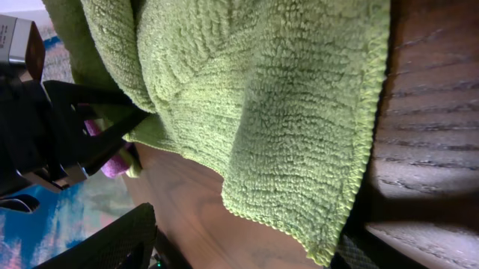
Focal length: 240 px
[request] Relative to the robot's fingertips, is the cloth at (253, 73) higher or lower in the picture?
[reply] higher
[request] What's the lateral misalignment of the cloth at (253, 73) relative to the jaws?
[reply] right by 6 mm
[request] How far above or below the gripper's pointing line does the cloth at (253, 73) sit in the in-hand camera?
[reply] up by 55 mm
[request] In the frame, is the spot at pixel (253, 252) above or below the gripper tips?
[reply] below
